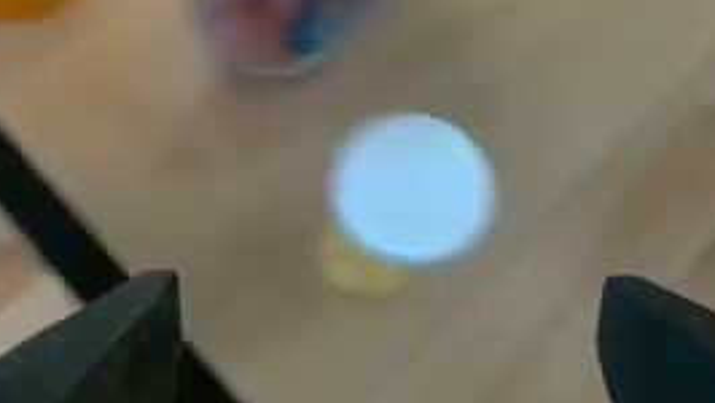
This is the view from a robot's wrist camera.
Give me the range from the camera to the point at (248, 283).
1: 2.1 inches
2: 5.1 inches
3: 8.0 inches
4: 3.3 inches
3

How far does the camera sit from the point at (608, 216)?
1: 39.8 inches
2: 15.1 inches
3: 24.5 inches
2

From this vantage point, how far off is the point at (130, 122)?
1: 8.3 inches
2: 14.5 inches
1

